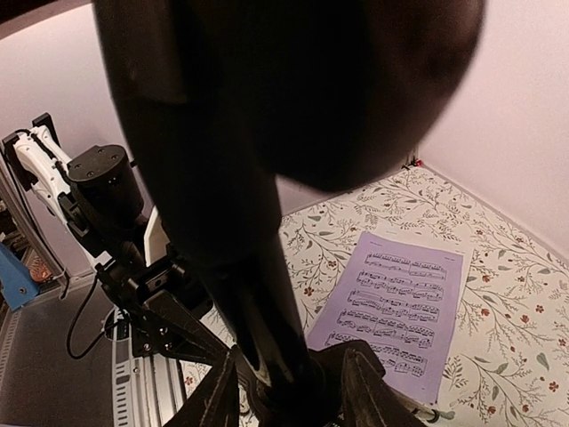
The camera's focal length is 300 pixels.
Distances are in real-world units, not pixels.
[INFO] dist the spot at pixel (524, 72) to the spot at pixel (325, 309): 23 in
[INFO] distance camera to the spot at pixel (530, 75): 16 in
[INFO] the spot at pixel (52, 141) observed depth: 13 in
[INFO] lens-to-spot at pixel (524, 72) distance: 16 in
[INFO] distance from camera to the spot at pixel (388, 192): 28 in
